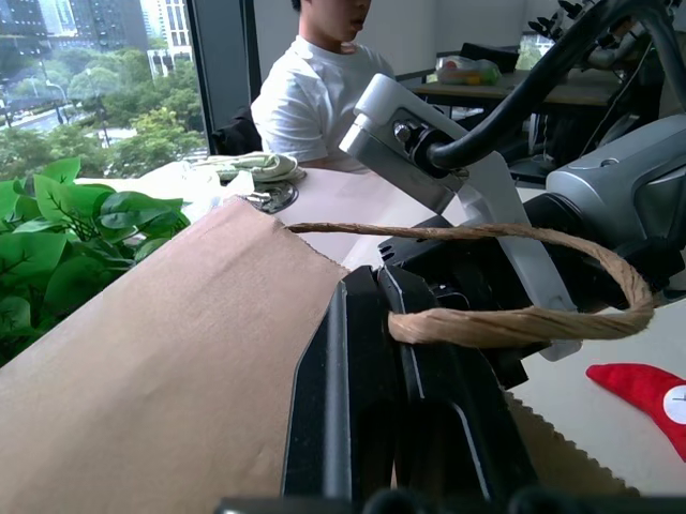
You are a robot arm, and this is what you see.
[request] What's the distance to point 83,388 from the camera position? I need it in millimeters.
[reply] 109 mm.
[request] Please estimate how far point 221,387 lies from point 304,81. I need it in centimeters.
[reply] 92.1 cm.
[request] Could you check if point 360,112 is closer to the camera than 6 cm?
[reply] Nope.
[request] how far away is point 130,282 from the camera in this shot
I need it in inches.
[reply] 5.3 in.
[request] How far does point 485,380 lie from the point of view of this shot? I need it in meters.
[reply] 0.061 m.
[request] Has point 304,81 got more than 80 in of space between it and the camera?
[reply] Nope.
